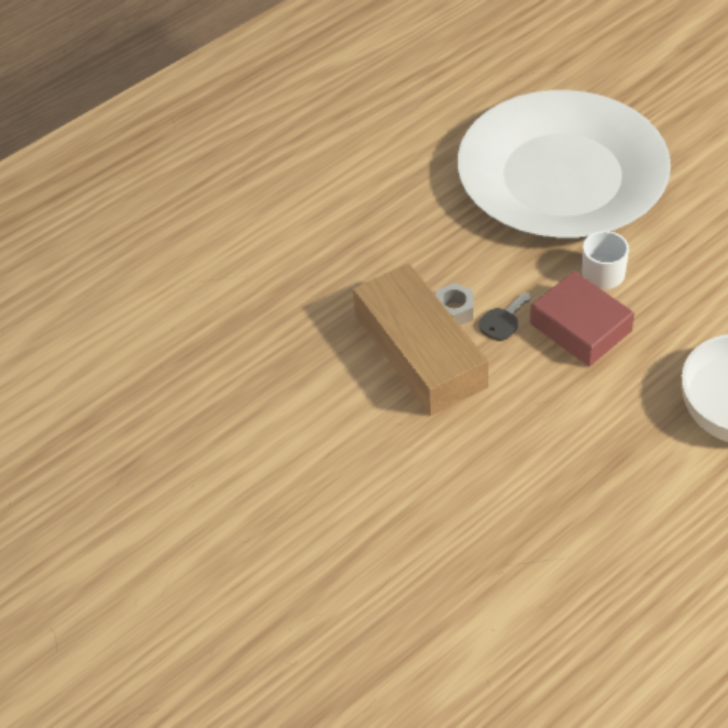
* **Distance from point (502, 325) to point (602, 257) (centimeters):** 9.4
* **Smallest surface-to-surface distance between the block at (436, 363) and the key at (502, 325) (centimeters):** 2.1
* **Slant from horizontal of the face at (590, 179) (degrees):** 0
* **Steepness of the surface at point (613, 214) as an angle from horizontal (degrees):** 23
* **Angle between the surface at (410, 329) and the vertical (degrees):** 90
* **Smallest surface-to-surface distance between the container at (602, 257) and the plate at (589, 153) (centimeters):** 0.6
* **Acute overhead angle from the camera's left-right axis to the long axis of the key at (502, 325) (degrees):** 48
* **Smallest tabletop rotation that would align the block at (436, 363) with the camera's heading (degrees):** 25
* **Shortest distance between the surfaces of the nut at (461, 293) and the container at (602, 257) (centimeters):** 7.9
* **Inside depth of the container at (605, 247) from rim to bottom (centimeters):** 2.3
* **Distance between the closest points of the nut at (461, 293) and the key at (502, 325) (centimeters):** 0.5
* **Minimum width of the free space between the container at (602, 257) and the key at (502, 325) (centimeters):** 4.1
